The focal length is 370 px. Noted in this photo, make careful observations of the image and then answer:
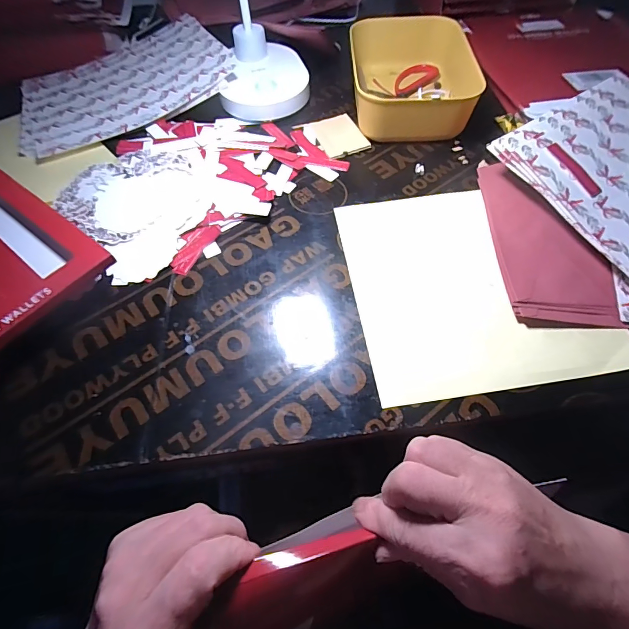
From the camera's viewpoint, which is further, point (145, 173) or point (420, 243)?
point (145, 173)

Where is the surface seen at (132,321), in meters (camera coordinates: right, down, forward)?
(-0.159, 0.006, 0.327)

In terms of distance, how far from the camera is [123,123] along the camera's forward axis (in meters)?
0.468

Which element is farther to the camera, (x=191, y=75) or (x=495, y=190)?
(x=191, y=75)

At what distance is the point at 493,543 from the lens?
0.175 metres

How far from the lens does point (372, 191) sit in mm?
404

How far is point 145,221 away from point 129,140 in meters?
0.156

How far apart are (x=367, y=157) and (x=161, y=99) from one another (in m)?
0.277

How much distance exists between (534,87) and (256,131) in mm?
348

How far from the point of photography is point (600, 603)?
18.4 centimetres

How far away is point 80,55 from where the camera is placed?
61.0 centimetres

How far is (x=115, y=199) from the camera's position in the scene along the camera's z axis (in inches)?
15.32

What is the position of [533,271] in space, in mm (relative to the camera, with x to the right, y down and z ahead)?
(191, -38, 328)

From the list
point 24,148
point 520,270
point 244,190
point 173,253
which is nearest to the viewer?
point 520,270

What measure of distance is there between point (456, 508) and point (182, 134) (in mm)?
478

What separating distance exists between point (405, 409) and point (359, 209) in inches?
8.38

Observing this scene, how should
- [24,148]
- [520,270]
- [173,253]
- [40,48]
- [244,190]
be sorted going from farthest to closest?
[40,48] → [24,148] → [244,190] → [173,253] → [520,270]

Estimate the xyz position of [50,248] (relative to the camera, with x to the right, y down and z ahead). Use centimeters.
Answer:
(-23.5, -5.9, 33.4)

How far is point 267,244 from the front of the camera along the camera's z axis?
1.210 feet

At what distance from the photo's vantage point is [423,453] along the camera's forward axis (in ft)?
0.682

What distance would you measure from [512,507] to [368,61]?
1.823 ft

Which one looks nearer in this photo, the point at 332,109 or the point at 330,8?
the point at 332,109

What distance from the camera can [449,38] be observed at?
487mm
